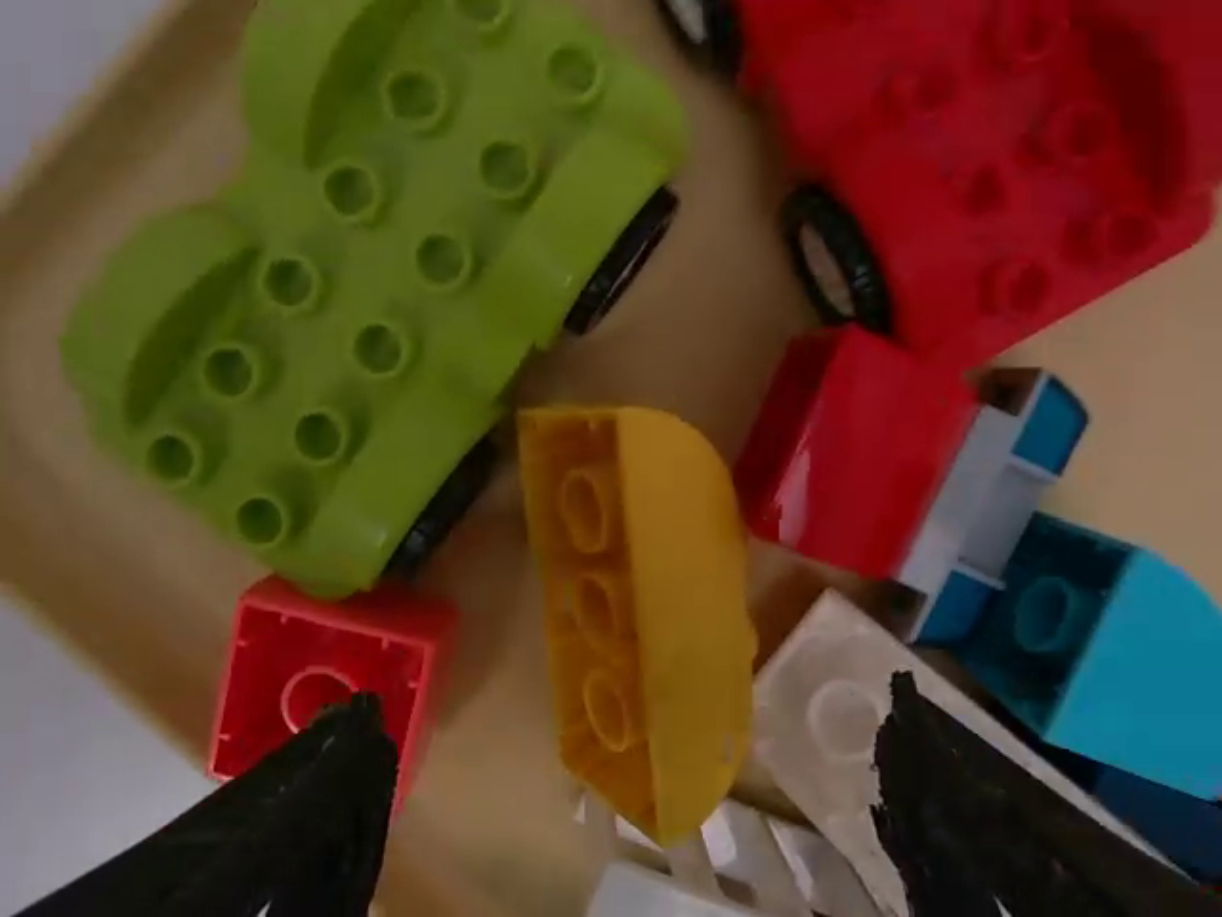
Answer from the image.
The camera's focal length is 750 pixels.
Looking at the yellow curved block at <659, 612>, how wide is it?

1.3 inches

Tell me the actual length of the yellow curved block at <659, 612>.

2.4 inches

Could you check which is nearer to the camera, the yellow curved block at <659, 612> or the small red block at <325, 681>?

the yellow curved block

